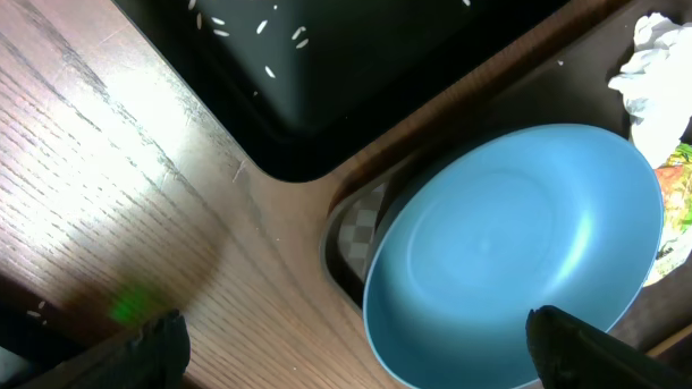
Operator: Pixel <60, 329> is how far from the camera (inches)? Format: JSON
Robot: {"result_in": 9.2}
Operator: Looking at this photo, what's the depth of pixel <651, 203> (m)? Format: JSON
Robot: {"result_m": 0.223}
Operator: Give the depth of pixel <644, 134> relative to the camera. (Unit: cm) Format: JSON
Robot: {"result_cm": 23.1}
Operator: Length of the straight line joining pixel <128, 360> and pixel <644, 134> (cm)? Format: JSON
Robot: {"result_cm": 29.3}
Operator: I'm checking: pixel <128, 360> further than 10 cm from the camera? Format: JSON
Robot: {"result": false}
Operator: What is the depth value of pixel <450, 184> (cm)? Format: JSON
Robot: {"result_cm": 23.9}
